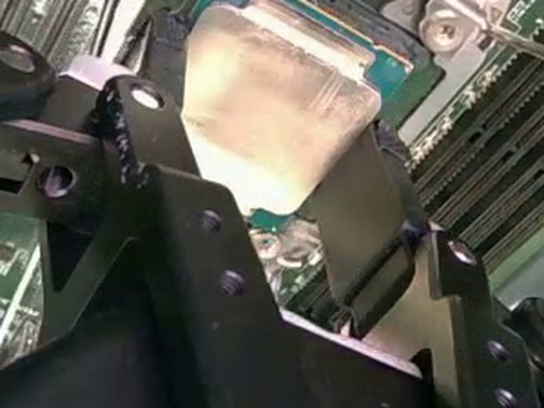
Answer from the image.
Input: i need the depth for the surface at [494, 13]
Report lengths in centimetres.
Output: 15.4 centimetres
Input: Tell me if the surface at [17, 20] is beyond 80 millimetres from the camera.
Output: yes
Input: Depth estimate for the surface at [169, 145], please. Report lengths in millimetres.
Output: 103 millimetres
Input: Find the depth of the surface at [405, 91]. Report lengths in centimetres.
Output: 16.5 centimetres
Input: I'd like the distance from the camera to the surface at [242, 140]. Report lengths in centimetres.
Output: 15.0 centimetres
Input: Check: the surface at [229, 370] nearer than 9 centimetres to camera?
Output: yes
